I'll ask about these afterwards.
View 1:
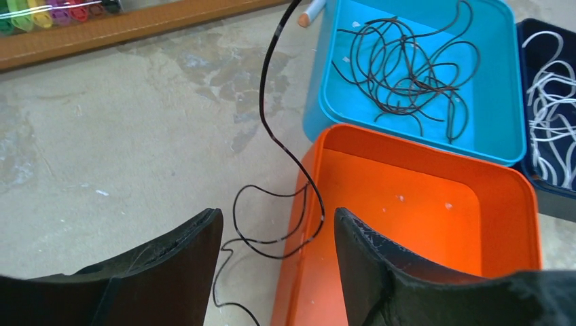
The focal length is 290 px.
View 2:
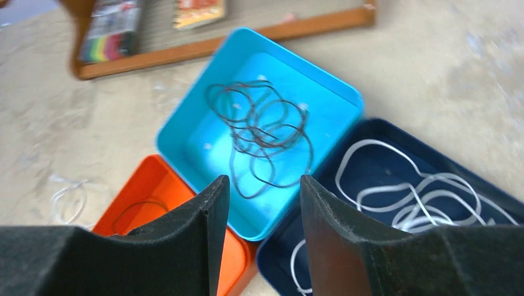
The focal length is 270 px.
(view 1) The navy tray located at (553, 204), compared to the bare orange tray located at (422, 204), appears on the right side in the image.
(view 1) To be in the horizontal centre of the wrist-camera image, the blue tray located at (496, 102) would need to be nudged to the left.
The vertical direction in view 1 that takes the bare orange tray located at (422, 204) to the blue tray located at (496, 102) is up.
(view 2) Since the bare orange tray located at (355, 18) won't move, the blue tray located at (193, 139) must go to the right in the image to meet it.
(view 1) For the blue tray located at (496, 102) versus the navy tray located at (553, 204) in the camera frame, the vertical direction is up.
